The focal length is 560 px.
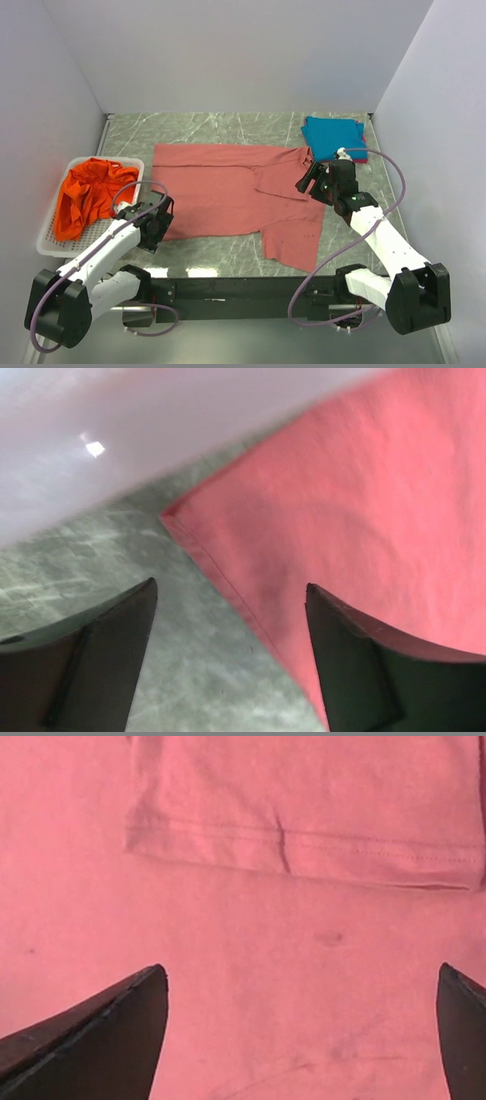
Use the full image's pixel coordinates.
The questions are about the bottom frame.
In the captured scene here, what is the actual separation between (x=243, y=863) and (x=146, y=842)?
0.222 ft

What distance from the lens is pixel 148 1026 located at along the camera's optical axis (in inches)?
5.42

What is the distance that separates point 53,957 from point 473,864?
0.281 metres

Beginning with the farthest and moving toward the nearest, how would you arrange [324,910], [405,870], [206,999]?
[206,999], [324,910], [405,870]

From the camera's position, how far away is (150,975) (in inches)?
5.56

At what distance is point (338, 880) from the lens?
263 millimetres

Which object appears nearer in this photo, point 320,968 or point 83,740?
point 320,968

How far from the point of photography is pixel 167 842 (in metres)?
0.321

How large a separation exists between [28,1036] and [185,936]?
0.720ft

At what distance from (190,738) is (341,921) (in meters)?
0.129

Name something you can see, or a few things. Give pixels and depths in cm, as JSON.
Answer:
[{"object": "folded sleeve", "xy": [308, 759], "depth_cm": 26.4}]

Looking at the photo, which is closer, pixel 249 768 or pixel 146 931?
pixel 249 768

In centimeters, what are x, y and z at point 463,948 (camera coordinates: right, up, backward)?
(9.5, -1.3, -23.2)

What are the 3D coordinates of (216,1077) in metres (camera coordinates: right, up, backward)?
(-0.014, -0.090, -0.322)

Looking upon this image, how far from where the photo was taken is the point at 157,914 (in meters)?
0.332

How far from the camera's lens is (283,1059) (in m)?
0.294

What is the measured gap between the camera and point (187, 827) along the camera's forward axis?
1.021 ft

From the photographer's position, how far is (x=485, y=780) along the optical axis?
8.61 inches
